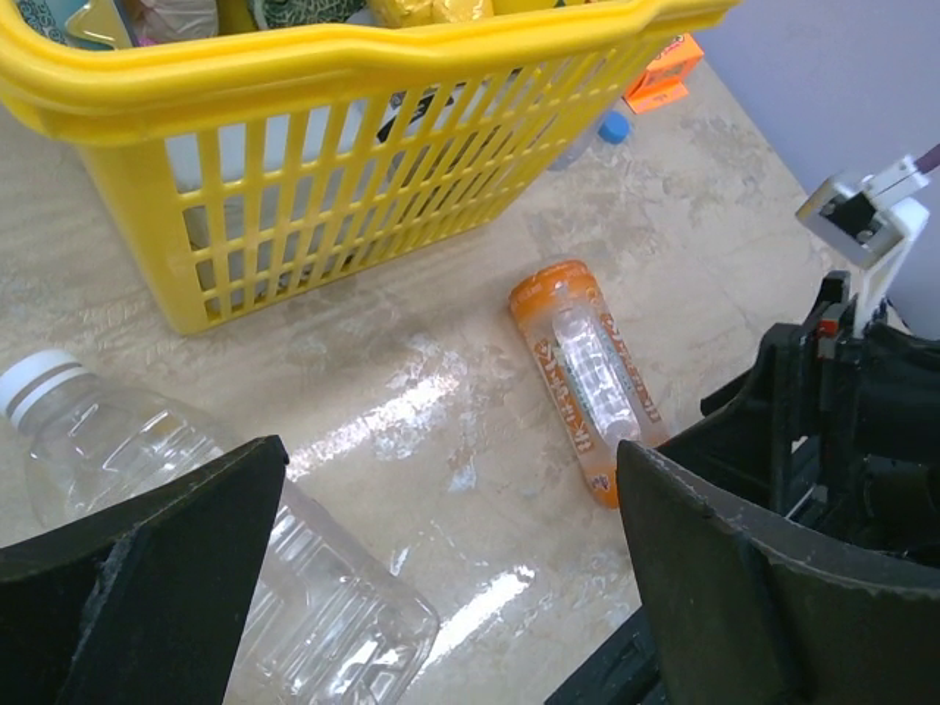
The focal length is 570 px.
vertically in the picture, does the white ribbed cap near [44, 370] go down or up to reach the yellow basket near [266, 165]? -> up
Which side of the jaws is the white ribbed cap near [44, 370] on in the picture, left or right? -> left
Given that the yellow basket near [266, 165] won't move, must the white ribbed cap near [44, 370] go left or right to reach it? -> right
